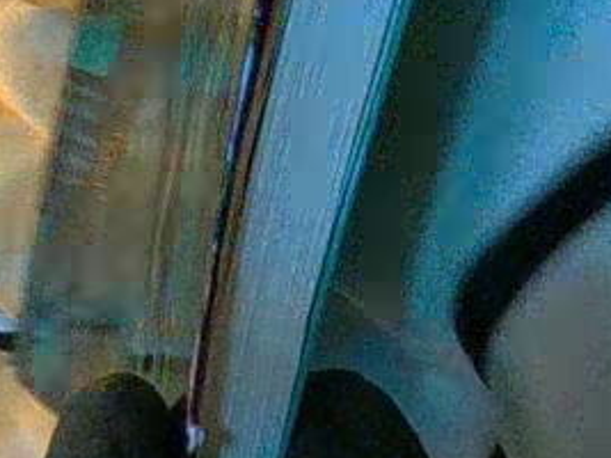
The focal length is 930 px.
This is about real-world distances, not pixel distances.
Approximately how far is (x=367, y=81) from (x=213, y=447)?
0.098 ft

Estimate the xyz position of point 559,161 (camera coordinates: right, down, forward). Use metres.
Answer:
(0.025, -0.006, 0.099)

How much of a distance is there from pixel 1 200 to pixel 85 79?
32 millimetres

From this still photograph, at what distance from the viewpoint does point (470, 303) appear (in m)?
0.106

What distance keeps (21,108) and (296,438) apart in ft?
0.470

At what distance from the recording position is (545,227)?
100 mm

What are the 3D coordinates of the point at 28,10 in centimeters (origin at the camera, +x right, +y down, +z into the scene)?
(-6.0, -4.7, 20.1)

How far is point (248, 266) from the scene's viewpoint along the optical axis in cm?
7.0

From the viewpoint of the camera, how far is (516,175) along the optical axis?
3.99 inches

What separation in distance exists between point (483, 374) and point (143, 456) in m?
0.050

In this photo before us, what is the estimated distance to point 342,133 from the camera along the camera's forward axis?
68 mm

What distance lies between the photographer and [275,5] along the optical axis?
6.7 centimetres

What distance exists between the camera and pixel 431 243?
0.107 meters

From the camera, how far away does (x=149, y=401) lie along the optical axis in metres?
0.077

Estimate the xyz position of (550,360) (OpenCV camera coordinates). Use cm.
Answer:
(2.5, 1.4, 10.1)

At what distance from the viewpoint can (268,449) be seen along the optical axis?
7.2cm
